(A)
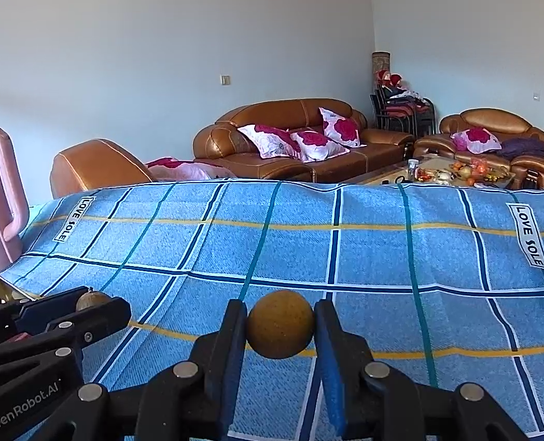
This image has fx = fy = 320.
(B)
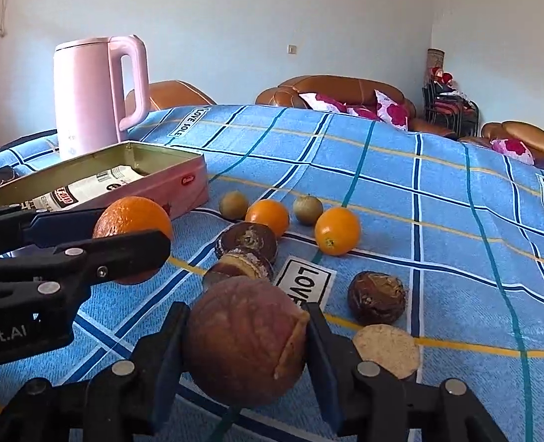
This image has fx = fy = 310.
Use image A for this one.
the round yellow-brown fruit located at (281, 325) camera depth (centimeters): 10.8
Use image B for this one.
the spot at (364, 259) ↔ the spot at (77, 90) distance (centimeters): 49.0
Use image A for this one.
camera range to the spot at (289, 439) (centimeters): 14.9
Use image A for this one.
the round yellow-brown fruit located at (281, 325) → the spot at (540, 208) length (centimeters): 37.7
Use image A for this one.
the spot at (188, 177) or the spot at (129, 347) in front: spot at (129, 347)
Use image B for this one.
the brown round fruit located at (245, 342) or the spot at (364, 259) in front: brown round fruit located at (245, 342)
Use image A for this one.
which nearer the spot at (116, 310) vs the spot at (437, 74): spot at (116, 310)
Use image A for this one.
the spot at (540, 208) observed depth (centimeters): 28.8
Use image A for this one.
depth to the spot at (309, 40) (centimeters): 311.5
